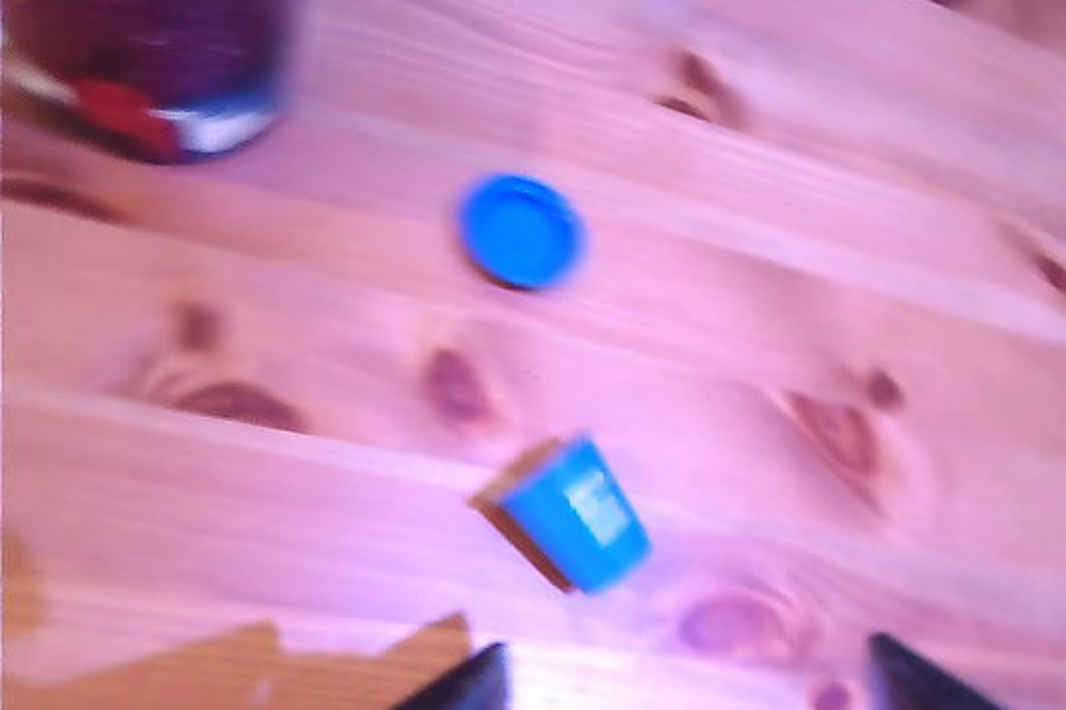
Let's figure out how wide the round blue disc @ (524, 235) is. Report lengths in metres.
0.037 metres
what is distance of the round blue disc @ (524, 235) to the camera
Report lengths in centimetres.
28.1 centimetres
